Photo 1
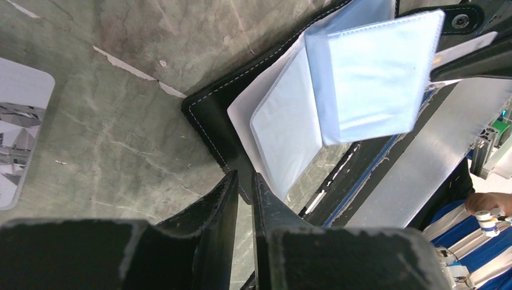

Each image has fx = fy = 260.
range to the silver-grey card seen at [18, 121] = 8 centimetres
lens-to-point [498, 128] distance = 65 centimetres
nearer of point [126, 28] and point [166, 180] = point [126, 28]
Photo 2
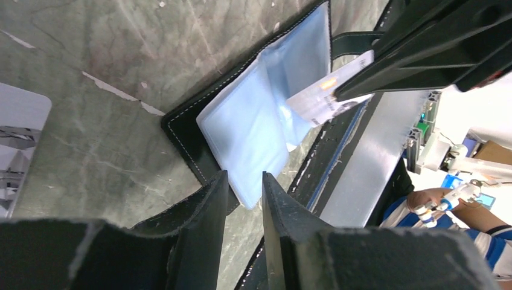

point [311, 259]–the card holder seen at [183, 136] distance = 12 centimetres
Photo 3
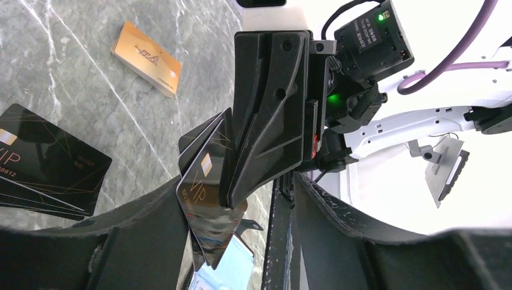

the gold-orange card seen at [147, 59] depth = 32 centimetres
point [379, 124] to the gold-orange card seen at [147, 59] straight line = 39 centimetres
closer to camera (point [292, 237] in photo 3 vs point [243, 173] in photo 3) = point [243, 173] in photo 3
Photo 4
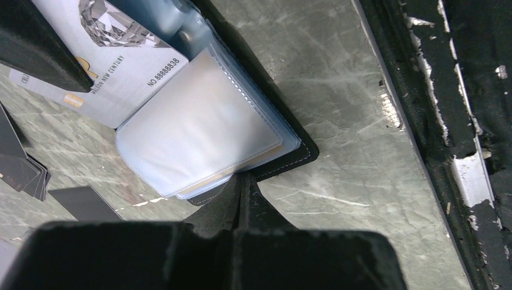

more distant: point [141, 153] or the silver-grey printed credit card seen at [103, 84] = point [141, 153]
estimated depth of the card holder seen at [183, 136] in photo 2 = 15 centimetres
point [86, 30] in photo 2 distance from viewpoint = 10 centimetres
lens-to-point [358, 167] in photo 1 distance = 28 centimetres
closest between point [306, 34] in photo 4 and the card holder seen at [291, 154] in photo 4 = point [306, 34] in photo 4
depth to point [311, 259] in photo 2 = 4 centimetres
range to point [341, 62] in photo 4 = 10 centimetres
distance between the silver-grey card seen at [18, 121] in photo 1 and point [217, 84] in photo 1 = 8 centimetres
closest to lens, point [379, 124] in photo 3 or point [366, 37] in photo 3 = point [366, 37] in photo 3
